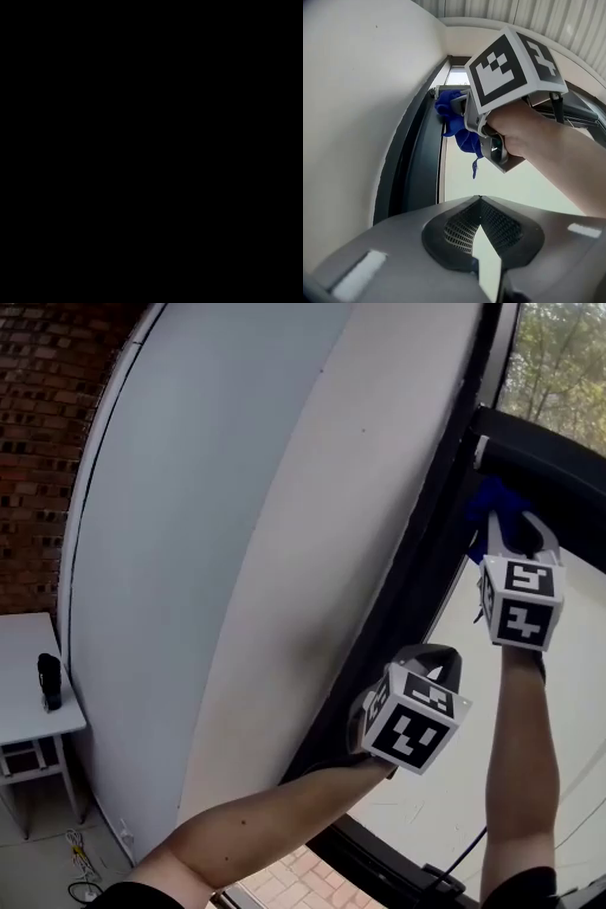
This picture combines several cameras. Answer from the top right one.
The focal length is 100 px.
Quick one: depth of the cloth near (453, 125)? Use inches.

It's roughly 7.7in from the lens.

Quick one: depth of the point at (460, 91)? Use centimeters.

Roughly 20.4cm from the viewpoint.

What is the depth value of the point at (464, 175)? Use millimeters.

I'd estimate 236mm.

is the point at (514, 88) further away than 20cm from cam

No.

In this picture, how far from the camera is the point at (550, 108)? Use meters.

The depth is 0.232m.

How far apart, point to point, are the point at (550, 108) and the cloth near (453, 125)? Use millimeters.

About 351mm apart.

